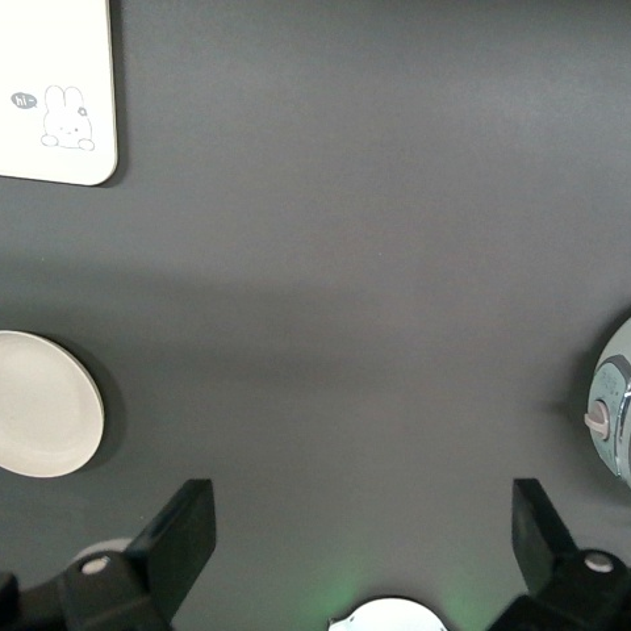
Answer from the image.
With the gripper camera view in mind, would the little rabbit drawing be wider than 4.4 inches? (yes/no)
no
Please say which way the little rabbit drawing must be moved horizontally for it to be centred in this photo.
right
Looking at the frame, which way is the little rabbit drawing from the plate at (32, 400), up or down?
up
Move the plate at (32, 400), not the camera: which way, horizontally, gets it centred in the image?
right
